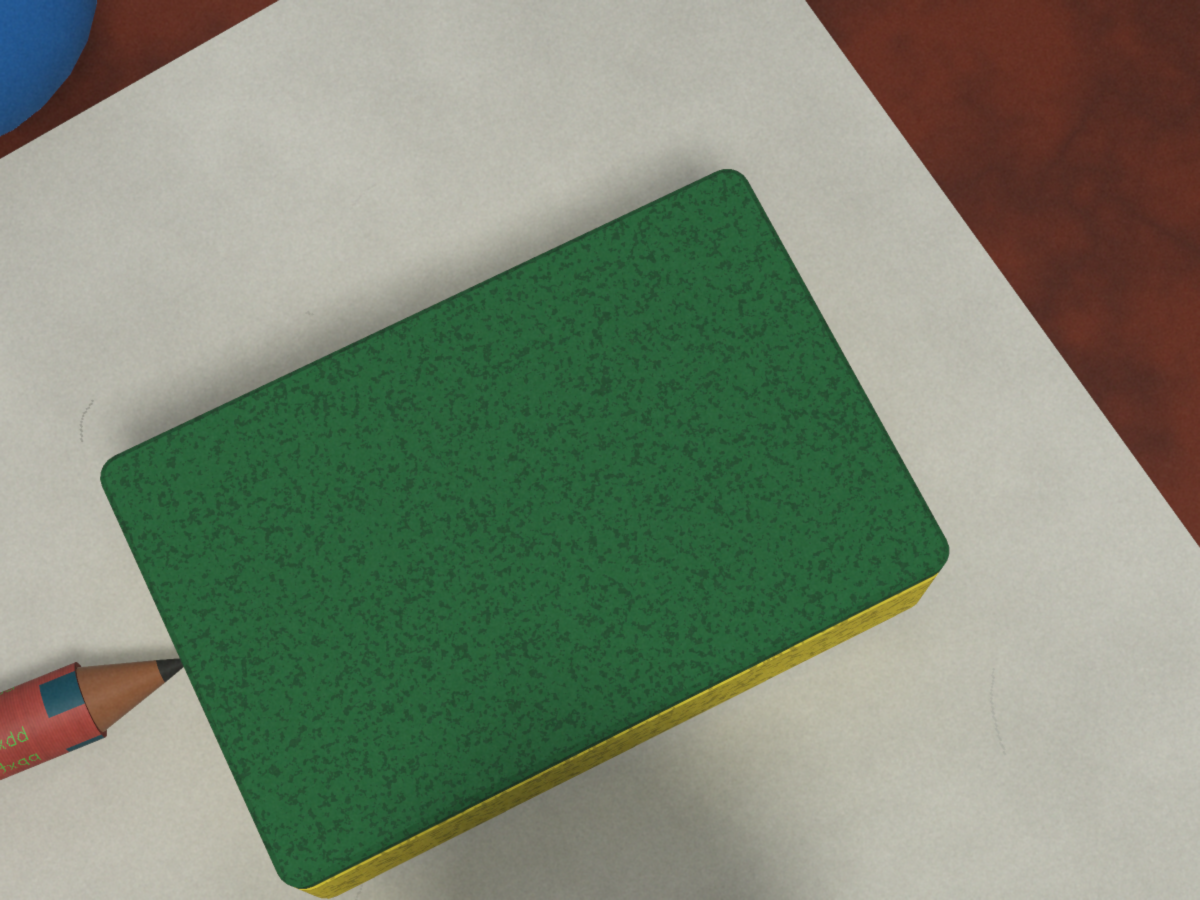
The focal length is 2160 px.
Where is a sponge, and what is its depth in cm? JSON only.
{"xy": [522, 532], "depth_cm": 33.2}
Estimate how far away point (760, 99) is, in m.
0.39
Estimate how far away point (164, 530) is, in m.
0.33
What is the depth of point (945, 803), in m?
0.35
